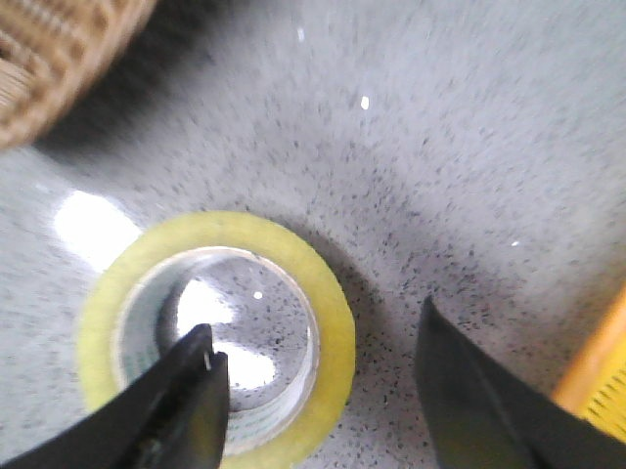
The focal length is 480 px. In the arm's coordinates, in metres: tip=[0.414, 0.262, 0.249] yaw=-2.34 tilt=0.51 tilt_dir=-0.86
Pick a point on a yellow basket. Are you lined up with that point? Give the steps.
Yellow basket: at (590, 391)
Spot straight below the gripper: (311, 331)
Error right in the image ≈ 0.104 m
Error up in the image ≈ -0.024 m
Image right, in the arm's axes = (cos(yaw), sin(yaw)) = (cos(-2.34), sin(-2.34)) = (-0.696, -0.718)
Image up, in the arm's axes = (-sin(yaw), cos(yaw)) = (0.718, -0.696)
Move = error right · image right + error up · image up = 0.104 · (-0.696, -0.718) + (-0.024) · (0.718, -0.696) = (-0.090, -0.058) m
New position = tip + move = (0.414, 0.262) + (-0.090, -0.058) = (0.324, 0.204) m
Length of the move = √((-0.090)² + (-0.058)²) = 0.107 m
Lined up (within 0.02 m)? 0.107 ≥ 0.02, so no
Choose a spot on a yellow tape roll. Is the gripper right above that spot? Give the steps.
Yellow tape roll: at (190, 232)
Spot straight below the gripper: (311, 331)
Error right in the image ≈ -0.048 m
Error up in the image ≈ 0.041 m
Image right, in the arm's axes = (cos(yaw), sin(yaw)) = (cos(-2.34), sin(-2.34)) = (-0.696, -0.718)
Image up, in the arm's axes = (-sin(yaw), cos(yaw)) = (0.718, -0.696)
Move = error right · image right + error up · image up = -0.048 · (-0.696, -0.718) + 0.041 · (0.718, -0.696) = (0.063, 0.006) m
New position = tip + move = (0.414, 0.262) + (0.063, 0.006) = (0.477, 0.268) m
Length of the move = √(0.063² + 0.006²) = 0.063 m
Lined up (within 0.02 m)? 0.063 ≥ 0.02, so no
